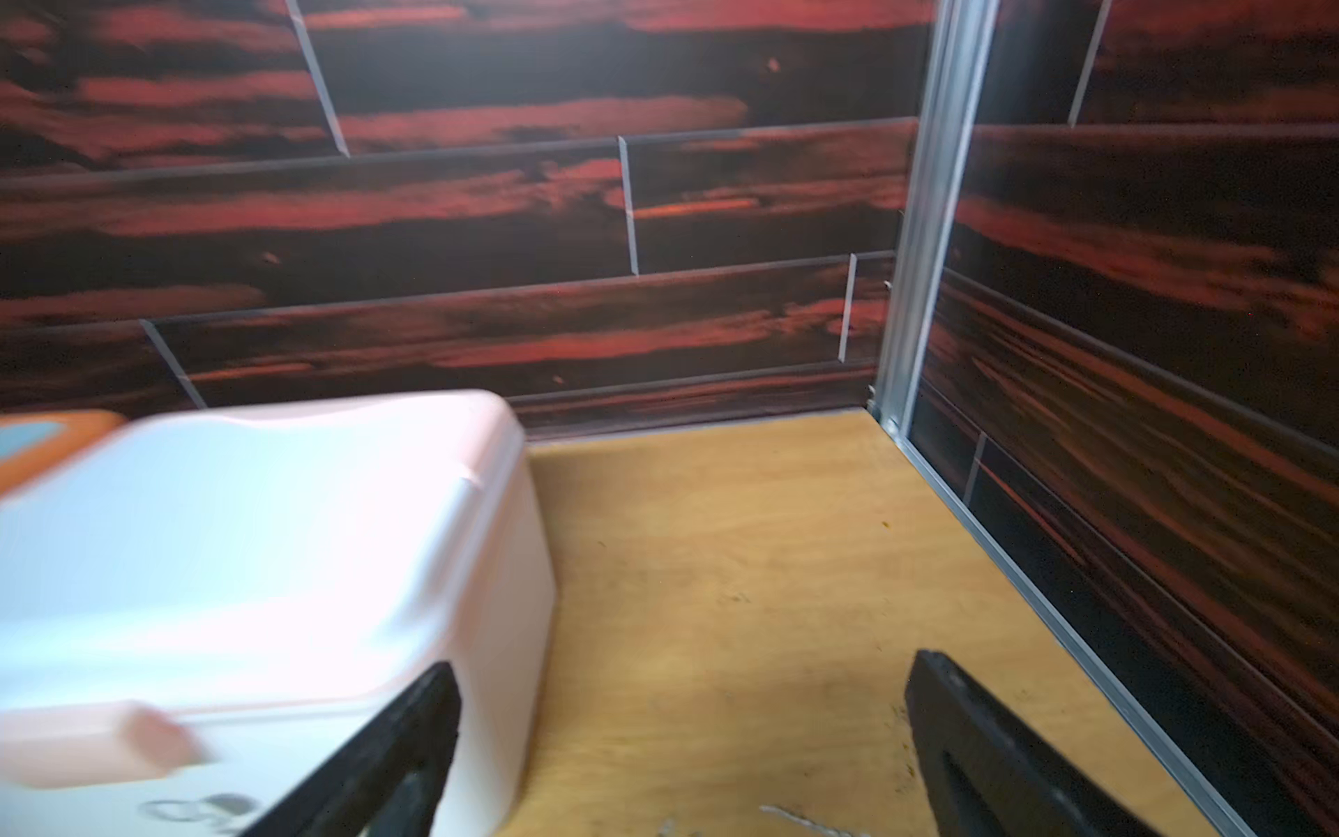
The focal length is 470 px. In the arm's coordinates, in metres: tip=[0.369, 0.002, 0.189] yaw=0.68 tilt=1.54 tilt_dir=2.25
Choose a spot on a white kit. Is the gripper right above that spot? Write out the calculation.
White kit: pixel (252, 552)
Where the gripper would land: below the picture
Error right in the picture ≈ -0.163 m
Error up in the picture ≈ 0.071 m
Picture right, in the arm's axes = (cos(yaw), sin(yaw)) = (cos(0.68), sin(0.68)) = (0.778, 0.629)
Picture up, in the arm's axes = (-sin(yaw), cos(yaw)) = (-0.629, 0.778)
Move = error right × picture right + error up × picture up = -0.163 × (0.778, 0.629) + 0.071 × (-0.629, 0.778) = (-0.171, -0.047) m
New position = tip + move = (0.369, 0.002) + (-0.171, -0.047) = (0.198, -0.045) m
Distance to move = √((-0.171)² + (-0.047)²) = 0.177 m
Lined up (within 0.02 m)? 0.177 ≥ 0.02, so no
